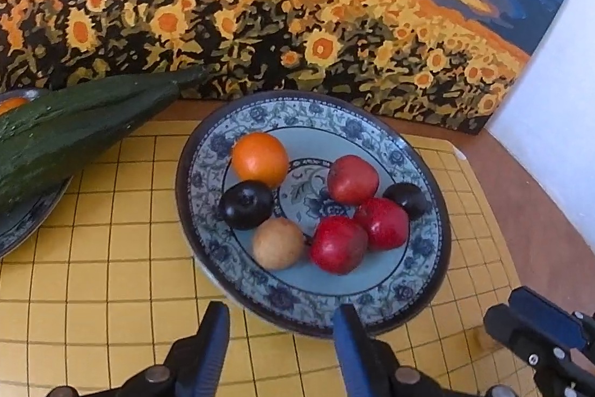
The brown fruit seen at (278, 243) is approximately 27 millimetres in width.
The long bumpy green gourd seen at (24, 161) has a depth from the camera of 123 millimetres.
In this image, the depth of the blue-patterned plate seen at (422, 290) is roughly 176 millimetres.
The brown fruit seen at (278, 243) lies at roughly 159 millimetres from the camera.
